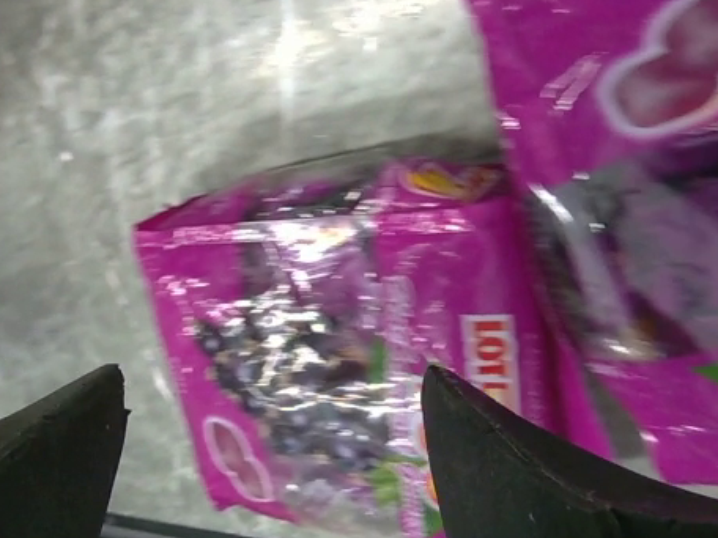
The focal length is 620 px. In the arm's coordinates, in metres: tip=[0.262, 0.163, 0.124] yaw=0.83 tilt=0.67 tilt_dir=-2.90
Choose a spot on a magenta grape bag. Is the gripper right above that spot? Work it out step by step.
Magenta grape bag: at (310, 285)
Going straight down, the gripper lands at: (369, 297)
Offset right in the image ≈ -0.020 m
Offset up in the image ≈ -0.001 m
Image right, in the arm's axes = (cos(yaw), sin(yaw)) = (cos(0.83), sin(0.83)) = (0.675, 0.738)
Image up, in the arm's axes = (-sin(yaw), cos(yaw)) = (-0.738, 0.675)
Move = offset right × image right + offset up × image up = -0.020 × (0.675, 0.738) + (-0.001) × (-0.738, 0.675) = (-0.013, -0.015) m
Goal = tip + move = (0.262, 0.163) + (-0.013, -0.015) = (0.249, 0.148) m
Length of the move = √((-0.013)² + (-0.015)²) = 0.01985 m
Lined up (within 0.02 m)? 0.01985 < 0.02, so yes
